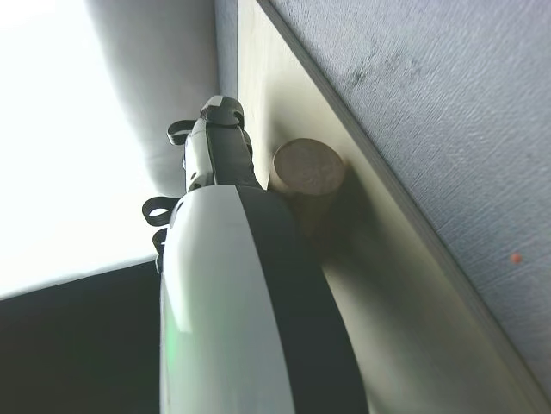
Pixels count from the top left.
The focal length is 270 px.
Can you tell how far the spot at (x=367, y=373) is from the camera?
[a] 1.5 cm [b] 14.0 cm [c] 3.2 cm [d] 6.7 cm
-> [b]
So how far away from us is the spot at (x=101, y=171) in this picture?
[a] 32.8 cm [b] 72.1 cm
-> [a]
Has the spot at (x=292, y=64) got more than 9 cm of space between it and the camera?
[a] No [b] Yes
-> [b]
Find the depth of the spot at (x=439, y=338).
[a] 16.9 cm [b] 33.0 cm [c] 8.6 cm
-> [c]
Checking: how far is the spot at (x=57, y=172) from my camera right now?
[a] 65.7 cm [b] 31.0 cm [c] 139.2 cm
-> [b]
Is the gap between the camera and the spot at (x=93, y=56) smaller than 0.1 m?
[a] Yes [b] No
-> [b]
